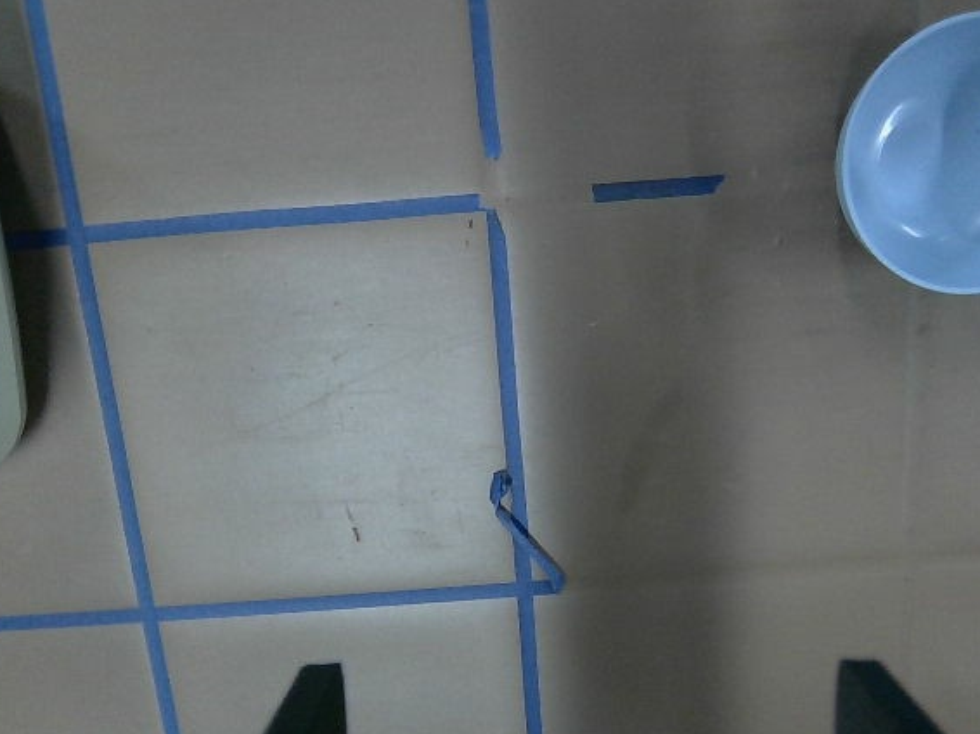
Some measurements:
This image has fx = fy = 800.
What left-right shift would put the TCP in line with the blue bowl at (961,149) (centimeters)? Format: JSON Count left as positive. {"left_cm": -21.9}
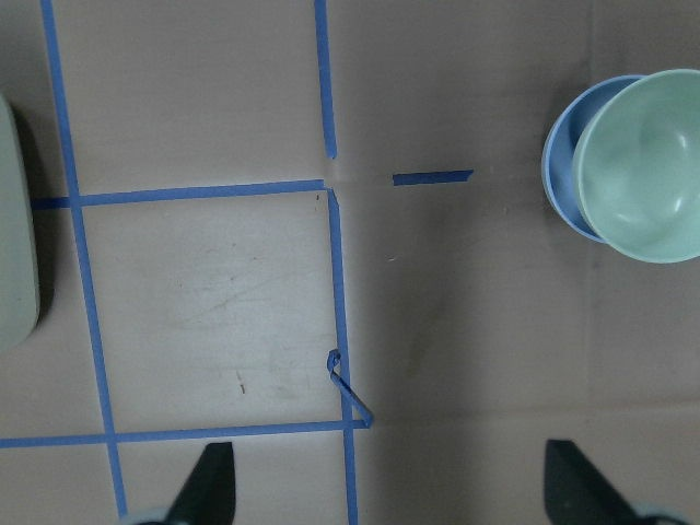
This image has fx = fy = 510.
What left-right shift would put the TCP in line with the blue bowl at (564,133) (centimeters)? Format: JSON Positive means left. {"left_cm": -15.8}
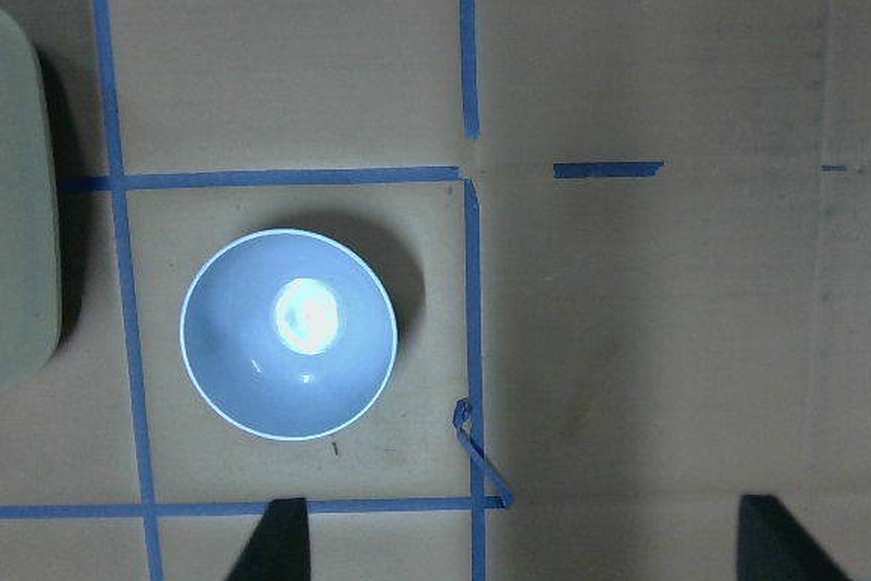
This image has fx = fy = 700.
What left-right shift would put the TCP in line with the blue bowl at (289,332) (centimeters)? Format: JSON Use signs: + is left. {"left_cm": 14.1}
